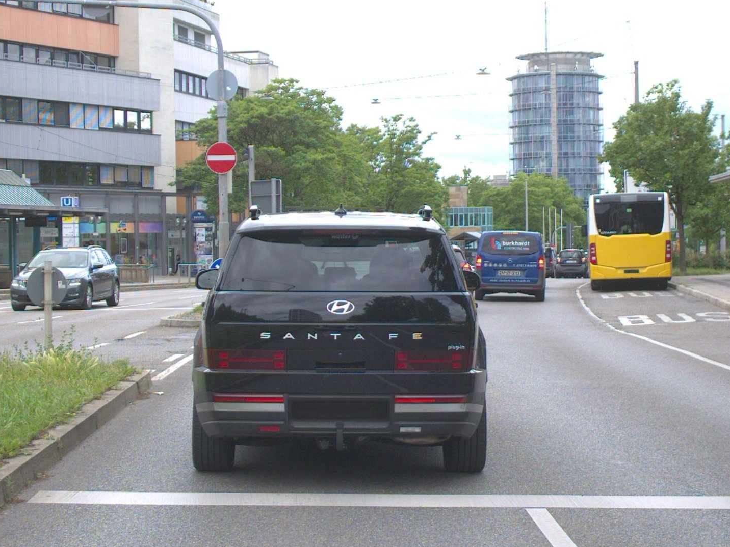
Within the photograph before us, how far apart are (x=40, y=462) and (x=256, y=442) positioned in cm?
168

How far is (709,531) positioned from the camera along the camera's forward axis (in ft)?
30.4

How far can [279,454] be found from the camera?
35.4 feet

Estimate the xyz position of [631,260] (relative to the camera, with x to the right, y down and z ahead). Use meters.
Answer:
(8.28, -0.41, 54.36)

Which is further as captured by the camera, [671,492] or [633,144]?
[633,144]

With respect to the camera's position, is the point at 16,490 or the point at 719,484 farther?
the point at 719,484

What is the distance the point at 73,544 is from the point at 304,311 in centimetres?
196

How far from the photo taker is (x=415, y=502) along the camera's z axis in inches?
404

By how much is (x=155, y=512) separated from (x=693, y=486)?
11.5 ft

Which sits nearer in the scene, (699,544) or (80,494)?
(699,544)

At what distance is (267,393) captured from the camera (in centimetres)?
994

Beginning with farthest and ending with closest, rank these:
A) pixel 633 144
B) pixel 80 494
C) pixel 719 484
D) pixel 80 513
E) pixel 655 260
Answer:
pixel 633 144
pixel 655 260
pixel 719 484
pixel 80 494
pixel 80 513

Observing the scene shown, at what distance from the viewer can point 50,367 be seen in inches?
602

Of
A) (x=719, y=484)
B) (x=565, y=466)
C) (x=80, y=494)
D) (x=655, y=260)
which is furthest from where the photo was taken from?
(x=655, y=260)

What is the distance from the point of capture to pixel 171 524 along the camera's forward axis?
9462 millimetres

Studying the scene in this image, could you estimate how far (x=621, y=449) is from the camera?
13.1 m

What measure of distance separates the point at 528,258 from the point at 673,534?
36465mm

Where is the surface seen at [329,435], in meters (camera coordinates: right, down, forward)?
(-0.20, 0.91, 9.95)

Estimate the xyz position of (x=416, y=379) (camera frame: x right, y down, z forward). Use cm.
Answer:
(30, 60, 1000)

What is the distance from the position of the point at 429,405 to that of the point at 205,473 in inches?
63.0

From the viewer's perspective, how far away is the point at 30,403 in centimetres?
1263

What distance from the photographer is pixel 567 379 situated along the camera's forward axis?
19722mm

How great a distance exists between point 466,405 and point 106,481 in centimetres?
250
